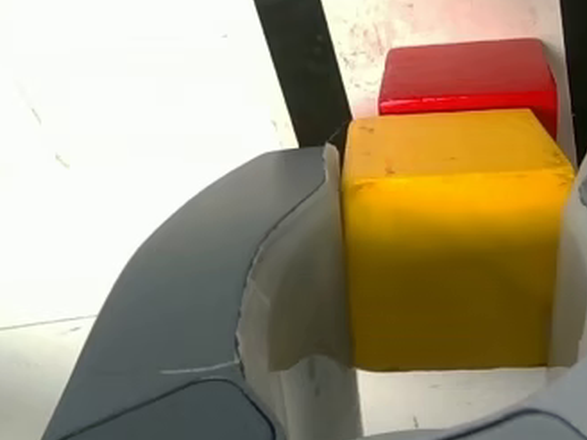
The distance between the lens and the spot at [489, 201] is 11.0 centimetres.
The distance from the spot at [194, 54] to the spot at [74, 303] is 10.8 centimetres.
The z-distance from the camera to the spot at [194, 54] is 20.2 centimetres.
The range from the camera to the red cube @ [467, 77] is 16.2 centimetres.
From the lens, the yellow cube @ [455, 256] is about 11.4 centimetres away.
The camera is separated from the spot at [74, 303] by 25.9 centimetres.
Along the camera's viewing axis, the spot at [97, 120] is 21.9 centimetres out.
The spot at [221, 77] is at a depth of 20.5 centimetres.
